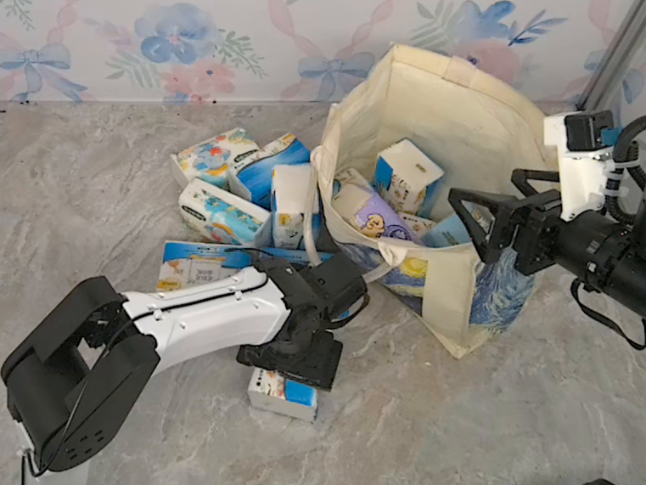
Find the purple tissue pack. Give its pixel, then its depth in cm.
(381, 219), 81.9 cm
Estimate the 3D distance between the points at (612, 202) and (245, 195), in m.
0.563
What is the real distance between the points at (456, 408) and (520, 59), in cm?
66.5
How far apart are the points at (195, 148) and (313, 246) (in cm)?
30.6
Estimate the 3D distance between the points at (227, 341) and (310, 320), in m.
0.108
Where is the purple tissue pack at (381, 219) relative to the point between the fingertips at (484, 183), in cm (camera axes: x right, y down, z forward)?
-6.9, 5.0, 17.3
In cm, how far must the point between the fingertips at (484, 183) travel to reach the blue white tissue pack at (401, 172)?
33.1
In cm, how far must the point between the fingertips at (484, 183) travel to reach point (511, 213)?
10.7
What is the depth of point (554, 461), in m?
0.832
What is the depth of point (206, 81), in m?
1.235
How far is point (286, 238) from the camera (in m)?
0.967
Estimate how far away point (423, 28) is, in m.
1.146
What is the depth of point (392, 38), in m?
1.148
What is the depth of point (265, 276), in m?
0.631
